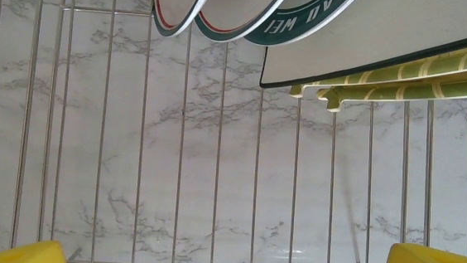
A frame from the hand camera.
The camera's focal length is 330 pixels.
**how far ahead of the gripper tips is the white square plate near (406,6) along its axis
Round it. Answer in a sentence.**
The along-axis distance from the fingertips to the white square plate near (406,6) works out to 4 inches.

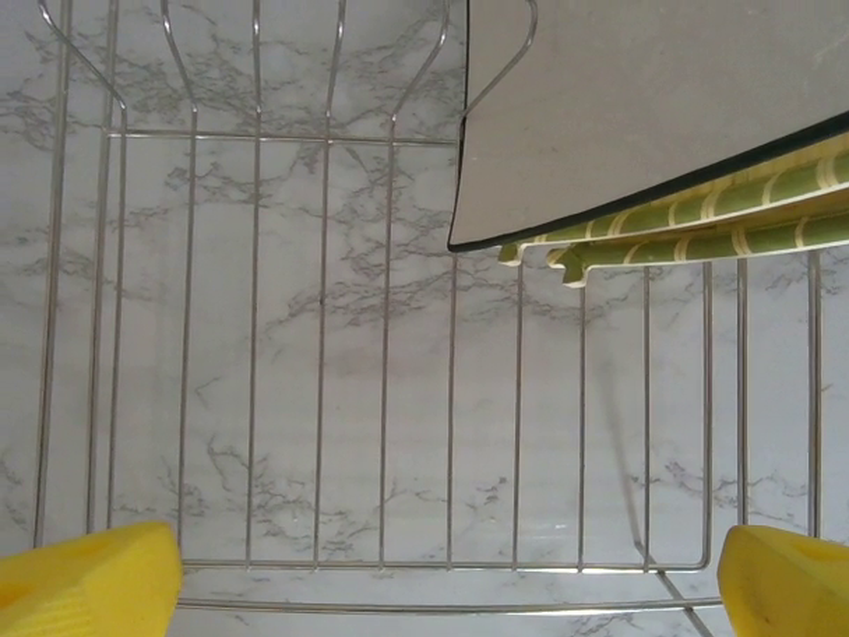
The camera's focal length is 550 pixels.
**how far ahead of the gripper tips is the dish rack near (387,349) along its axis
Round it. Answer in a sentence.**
The along-axis distance from the fingertips to the dish rack near (387,349) works out to 7 inches.

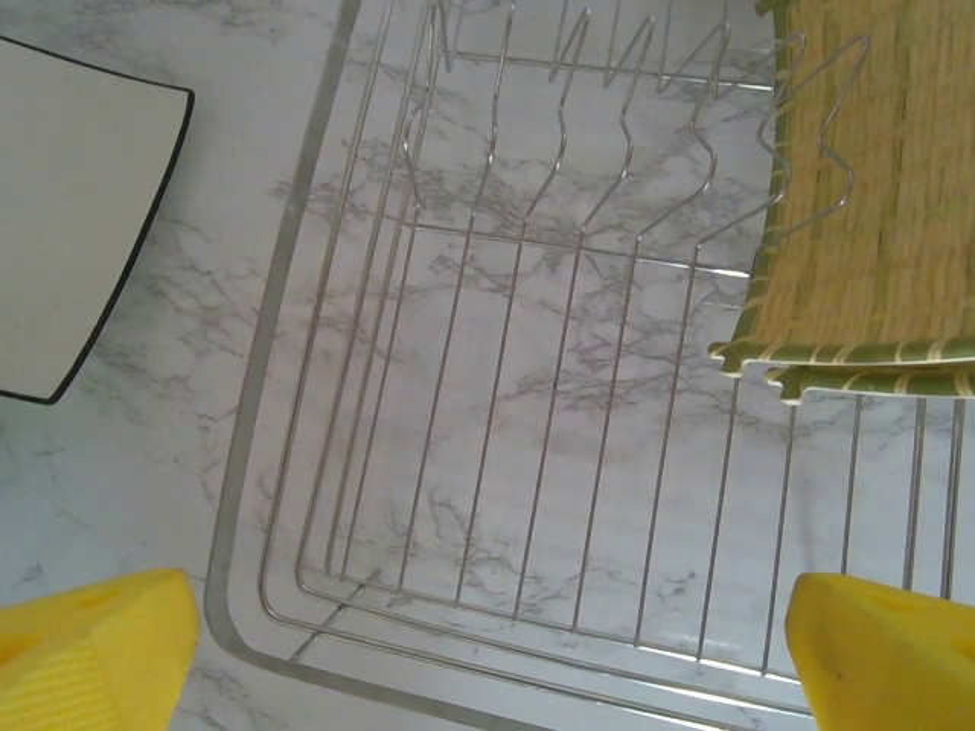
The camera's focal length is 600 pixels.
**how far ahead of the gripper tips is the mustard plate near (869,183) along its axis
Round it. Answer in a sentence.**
The along-axis distance from the fingertips to the mustard plate near (869,183) works out to 8 inches.

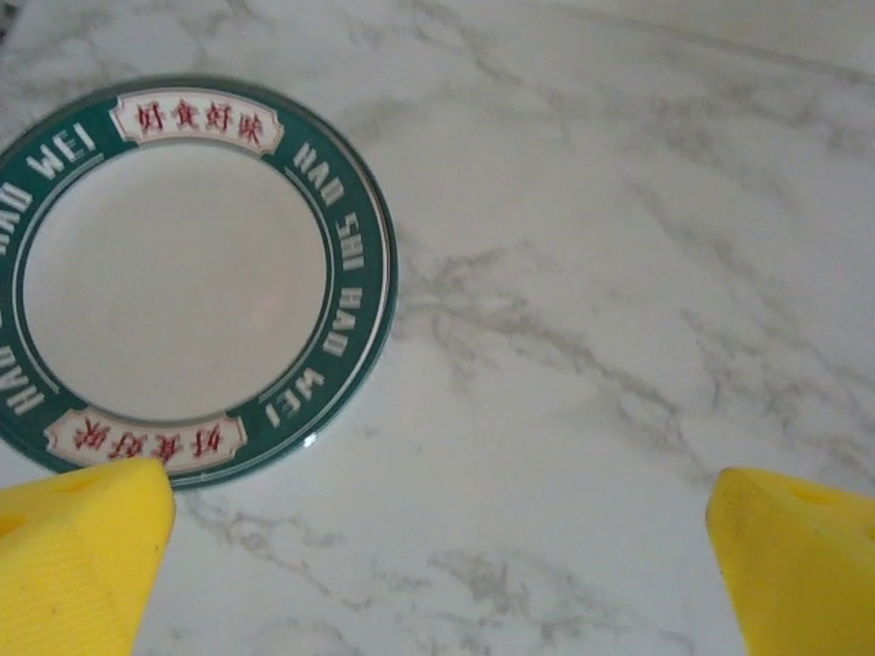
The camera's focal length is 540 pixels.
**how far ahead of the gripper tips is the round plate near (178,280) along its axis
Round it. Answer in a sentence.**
The along-axis distance from the fingertips to the round plate near (178,280) works out to 6 inches.

